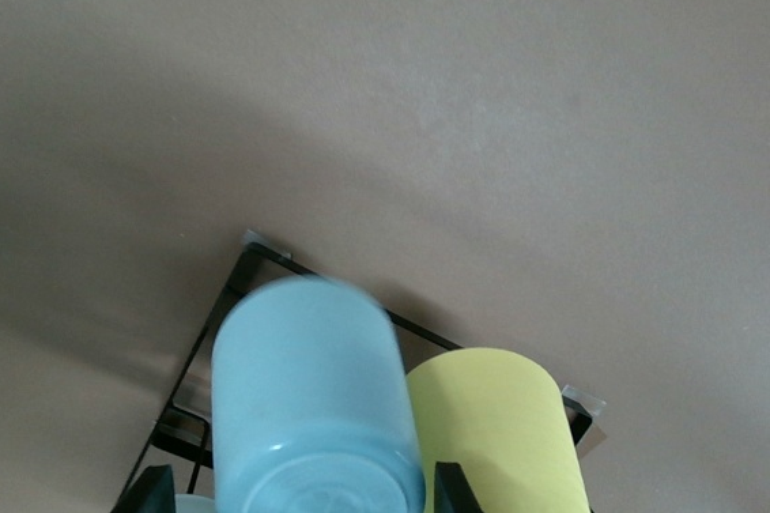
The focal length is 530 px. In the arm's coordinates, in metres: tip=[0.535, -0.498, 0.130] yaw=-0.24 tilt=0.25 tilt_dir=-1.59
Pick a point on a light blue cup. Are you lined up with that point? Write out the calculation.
Light blue cup: pixel (314, 440)
Going straight down, the gripper lands at: (305, 481)
Offset right in the image ≈ 0.003 m
Offset up in the image ≈ 0.025 m
Image right, in the arm's axes = (cos(yaw), sin(yaw)) = (cos(-0.24), sin(-0.24)) = (0.971, -0.238)
Image up, in the arm's axes = (-sin(yaw), cos(yaw)) = (0.238, 0.971)
Move = offset right × image right + offset up × image up = 0.003 × (0.971, -0.238) + 0.025 × (0.238, 0.971) = (0.009, 0.024) m
Goal = tip + move = (0.535, -0.498) + (0.009, 0.024) = (0.544, -0.474) m
Distance to move = √(0.009² + 0.024²) = 0.026 m
Lined up (within 0.02 m)? 0.026 ≥ 0.02, so no
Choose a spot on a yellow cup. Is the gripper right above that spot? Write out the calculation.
Yellow cup: pixel (498, 440)
Going straight down, the gripper lands at: (305, 481)
Offset right in the image ≈ 0.064 m
Offset up in the image ≈ 0.004 m
Image right, in the arm's axes = (cos(yaw), sin(yaw)) = (cos(-0.24), sin(-0.24)) = (0.971, -0.238)
Image up, in the arm's axes = (-sin(yaw), cos(yaw)) = (0.238, 0.971)
Move = offset right × image right + offset up × image up = 0.064 × (0.971, -0.238) + 0.004 × (0.238, 0.971) = (0.063, -0.011) m
Goal = tip + move = (0.535, -0.498) + (0.063, -0.011) = (0.598, -0.509) m
Distance to move = √(0.063² + (-0.011)²) = 0.064 m
Lined up (within 0.02 m)? 0.064 ≥ 0.02, so no
